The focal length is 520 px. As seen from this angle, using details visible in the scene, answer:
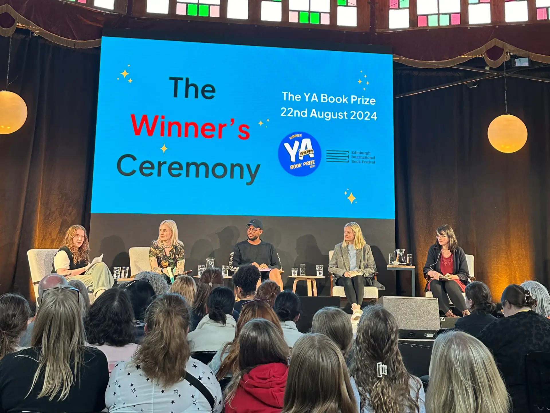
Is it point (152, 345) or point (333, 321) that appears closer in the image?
point (152, 345)

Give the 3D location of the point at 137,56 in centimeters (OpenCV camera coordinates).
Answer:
(-165, -180, 625)

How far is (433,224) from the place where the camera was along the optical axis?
6926 millimetres

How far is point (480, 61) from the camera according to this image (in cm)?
711

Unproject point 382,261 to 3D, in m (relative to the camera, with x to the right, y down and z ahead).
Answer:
(1.34, 0.68, 6.48)

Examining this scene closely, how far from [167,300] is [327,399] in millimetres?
768

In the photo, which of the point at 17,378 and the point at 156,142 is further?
the point at 156,142

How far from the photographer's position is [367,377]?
1783 mm

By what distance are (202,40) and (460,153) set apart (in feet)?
12.2

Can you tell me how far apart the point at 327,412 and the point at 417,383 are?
529 mm

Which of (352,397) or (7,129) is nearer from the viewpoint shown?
(352,397)

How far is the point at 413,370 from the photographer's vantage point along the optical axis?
277 cm

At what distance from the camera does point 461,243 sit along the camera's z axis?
273 inches

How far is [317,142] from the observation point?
21.2 ft

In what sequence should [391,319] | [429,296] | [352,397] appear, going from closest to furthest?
[352,397] < [391,319] < [429,296]

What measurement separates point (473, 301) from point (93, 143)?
504 cm

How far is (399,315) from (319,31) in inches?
177

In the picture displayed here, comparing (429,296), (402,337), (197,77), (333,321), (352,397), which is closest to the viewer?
(352,397)

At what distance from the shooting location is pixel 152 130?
6.21 metres

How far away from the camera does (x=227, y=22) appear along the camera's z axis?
6602 millimetres

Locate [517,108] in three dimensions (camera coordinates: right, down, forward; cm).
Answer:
(329, -132, 709)

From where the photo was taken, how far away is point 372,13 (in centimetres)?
693

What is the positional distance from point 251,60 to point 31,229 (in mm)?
3301
